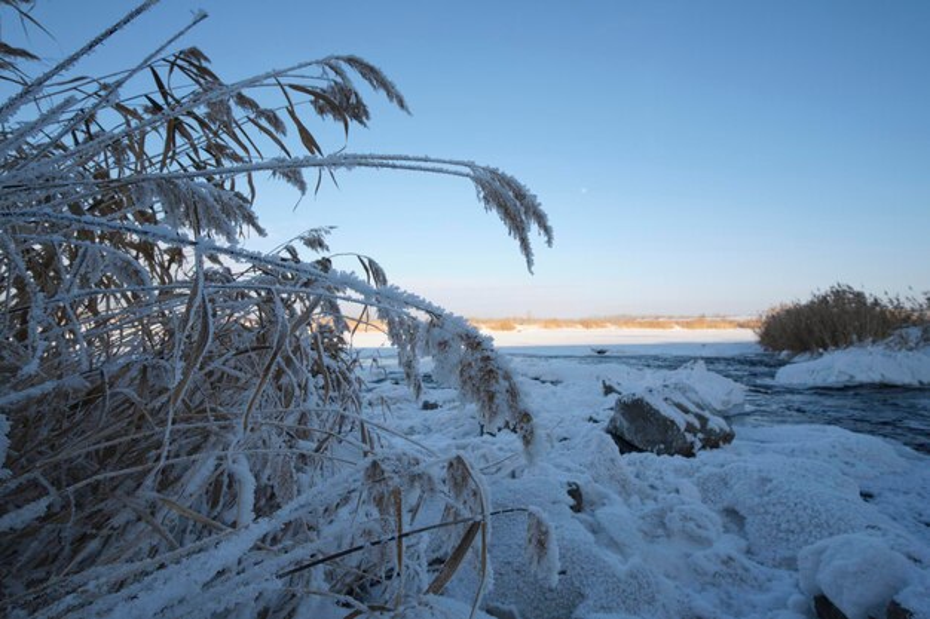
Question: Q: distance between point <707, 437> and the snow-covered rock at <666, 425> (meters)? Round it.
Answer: About 0.3 metres.

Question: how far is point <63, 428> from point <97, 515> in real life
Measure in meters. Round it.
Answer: About 0.4 metres.

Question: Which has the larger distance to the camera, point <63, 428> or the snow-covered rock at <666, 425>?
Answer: The snow-covered rock at <666, 425>.

